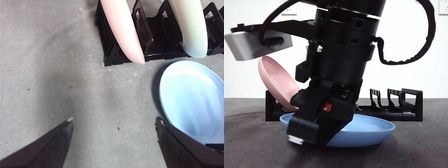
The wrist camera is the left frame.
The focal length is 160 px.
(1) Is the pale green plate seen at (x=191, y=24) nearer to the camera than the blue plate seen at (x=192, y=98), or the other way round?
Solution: The pale green plate
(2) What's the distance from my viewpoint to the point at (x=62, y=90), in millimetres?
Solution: 308 mm
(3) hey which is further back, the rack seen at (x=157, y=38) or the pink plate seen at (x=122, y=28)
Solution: The rack
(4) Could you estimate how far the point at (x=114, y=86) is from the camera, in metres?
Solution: 0.340 m
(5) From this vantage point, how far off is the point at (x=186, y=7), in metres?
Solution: 0.257 m
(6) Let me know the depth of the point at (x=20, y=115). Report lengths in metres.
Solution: 0.275 m
